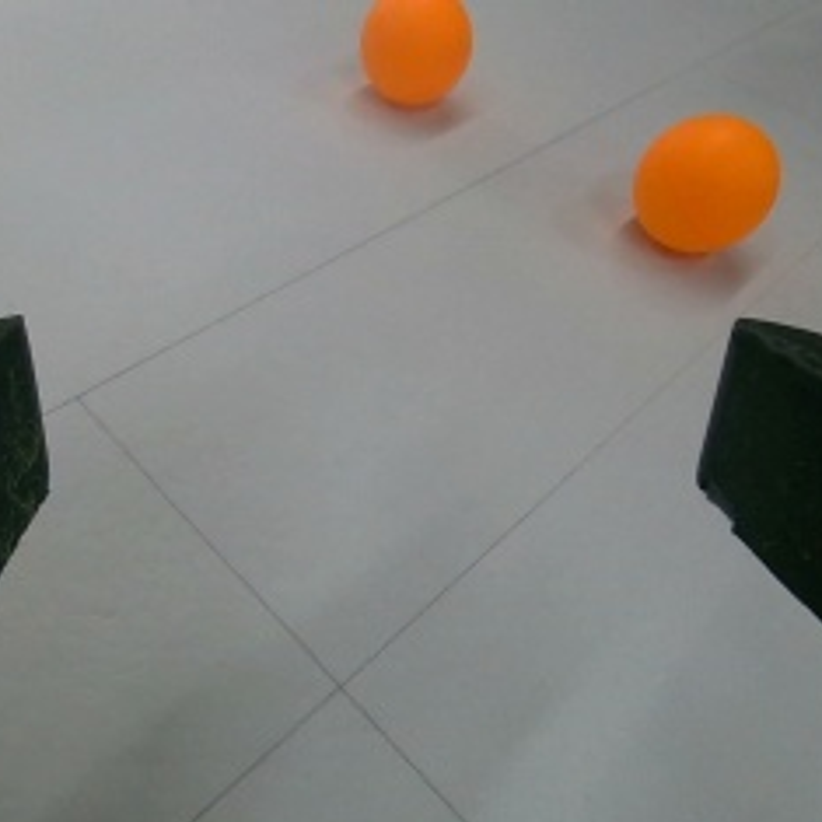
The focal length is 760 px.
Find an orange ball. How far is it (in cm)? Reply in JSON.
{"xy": [708, 176], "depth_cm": 21.4}
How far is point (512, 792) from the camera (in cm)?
13.4
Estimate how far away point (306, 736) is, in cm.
13.7
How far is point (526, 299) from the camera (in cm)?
21.9
